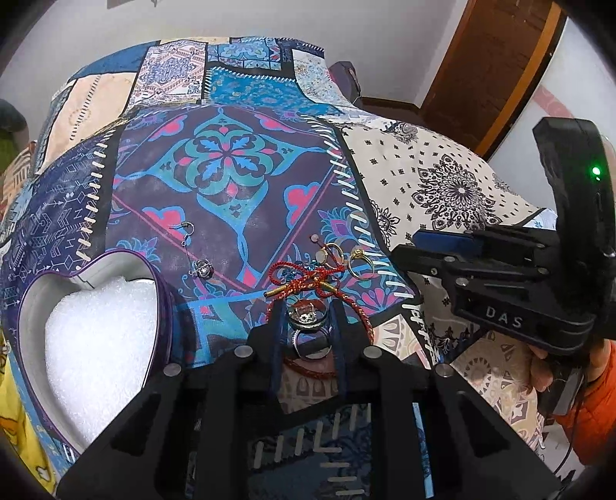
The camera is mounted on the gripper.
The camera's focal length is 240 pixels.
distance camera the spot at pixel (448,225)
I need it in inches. 7.1
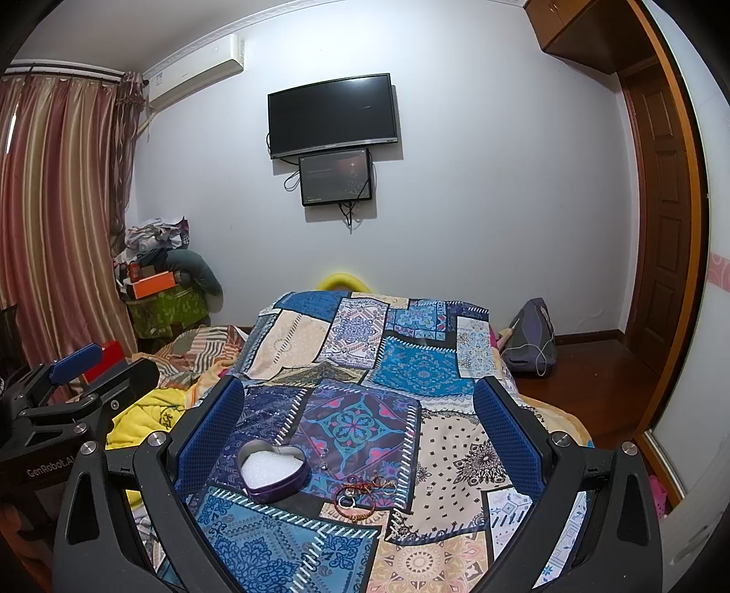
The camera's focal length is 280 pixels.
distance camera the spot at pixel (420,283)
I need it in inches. 63.8
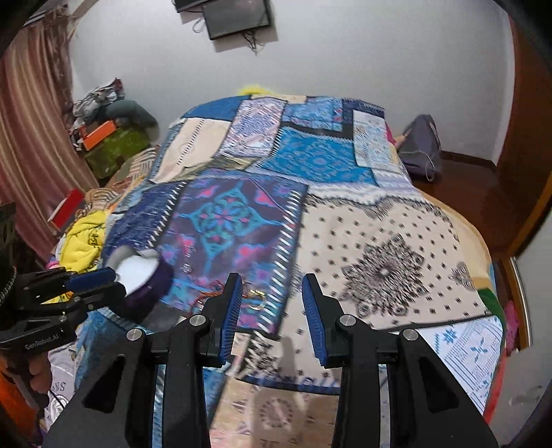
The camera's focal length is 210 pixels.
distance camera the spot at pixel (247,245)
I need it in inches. 10.4
